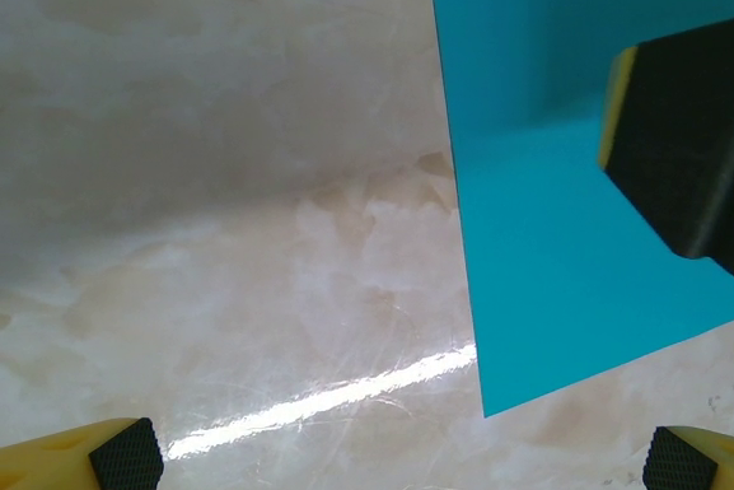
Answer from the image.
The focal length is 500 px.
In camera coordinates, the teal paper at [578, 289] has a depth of 20 cm.
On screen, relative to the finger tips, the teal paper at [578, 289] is higher.
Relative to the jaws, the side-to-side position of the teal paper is 7 cm right.
